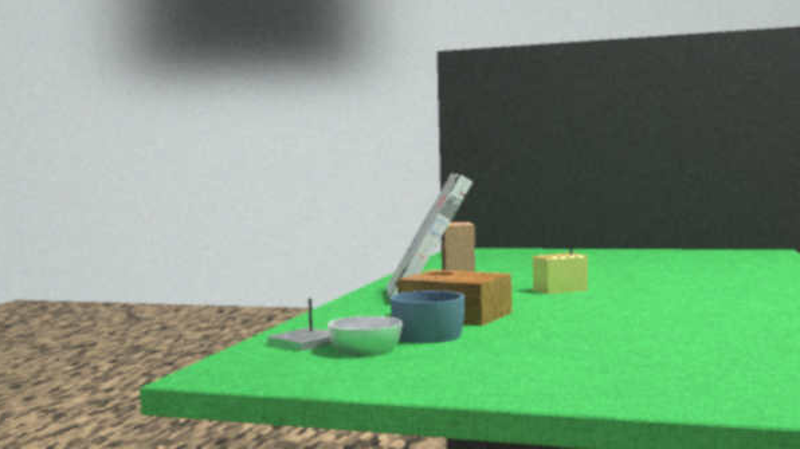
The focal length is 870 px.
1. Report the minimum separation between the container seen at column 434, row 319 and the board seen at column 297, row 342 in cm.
About 6.7 cm
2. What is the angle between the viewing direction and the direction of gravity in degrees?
About 86 deg
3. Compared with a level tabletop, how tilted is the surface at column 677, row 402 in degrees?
About 0 deg
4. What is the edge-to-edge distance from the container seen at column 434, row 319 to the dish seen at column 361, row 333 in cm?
About 1.4 cm
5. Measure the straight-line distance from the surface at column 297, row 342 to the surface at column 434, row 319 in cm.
About 17.0 cm
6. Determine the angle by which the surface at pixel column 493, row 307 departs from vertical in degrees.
About 0 deg
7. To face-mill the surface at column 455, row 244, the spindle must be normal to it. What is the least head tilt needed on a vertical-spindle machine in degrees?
About 90 deg
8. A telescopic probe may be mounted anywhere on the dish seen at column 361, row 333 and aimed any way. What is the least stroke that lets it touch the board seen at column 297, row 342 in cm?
About 1.8 cm
